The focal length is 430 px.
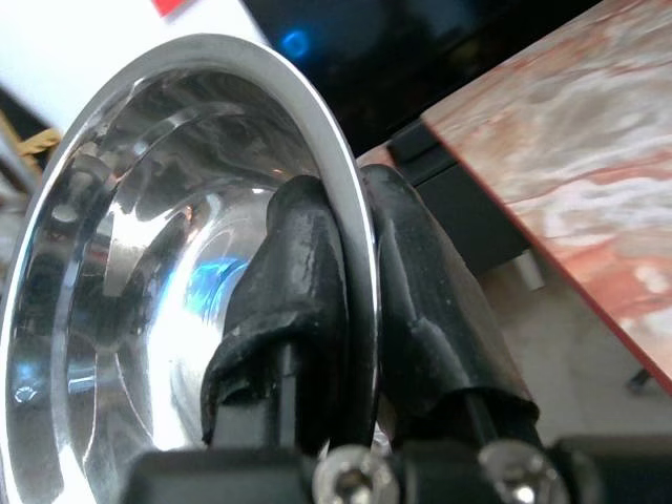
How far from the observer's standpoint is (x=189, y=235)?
158mm

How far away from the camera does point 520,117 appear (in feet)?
1.799

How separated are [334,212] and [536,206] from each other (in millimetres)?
319

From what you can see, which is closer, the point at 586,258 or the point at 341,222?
the point at 341,222

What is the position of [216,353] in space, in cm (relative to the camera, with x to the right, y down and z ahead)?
(-1.8, 1.7, 6.7)

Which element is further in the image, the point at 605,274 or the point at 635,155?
the point at 635,155

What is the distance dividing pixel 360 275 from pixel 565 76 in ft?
2.112

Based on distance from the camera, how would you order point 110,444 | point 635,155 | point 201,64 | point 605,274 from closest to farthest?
point 201,64 < point 110,444 < point 605,274 < point 635,155

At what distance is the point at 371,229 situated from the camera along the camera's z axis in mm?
66

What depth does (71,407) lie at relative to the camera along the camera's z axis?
0.152 m

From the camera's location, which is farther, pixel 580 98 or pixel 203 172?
pixel 580 98

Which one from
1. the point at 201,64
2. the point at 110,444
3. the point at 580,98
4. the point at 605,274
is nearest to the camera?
the point at 201,64

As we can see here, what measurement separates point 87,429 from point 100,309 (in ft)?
0.142

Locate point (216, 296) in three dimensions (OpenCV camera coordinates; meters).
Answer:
(-0.041, 0.018, 0.149)

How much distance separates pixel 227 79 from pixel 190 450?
8.6 centimetres

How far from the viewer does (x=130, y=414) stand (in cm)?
15.2

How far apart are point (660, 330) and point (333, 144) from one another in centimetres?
19.7

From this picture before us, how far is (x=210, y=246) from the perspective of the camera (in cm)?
15.4

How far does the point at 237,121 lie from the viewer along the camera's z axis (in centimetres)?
12.3

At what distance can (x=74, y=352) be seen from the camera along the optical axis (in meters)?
0.159

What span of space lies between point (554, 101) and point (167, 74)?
52.9 cm

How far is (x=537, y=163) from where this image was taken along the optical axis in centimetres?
40.8

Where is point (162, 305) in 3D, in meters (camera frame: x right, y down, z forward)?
(-0.066, 0.023, 0.161)
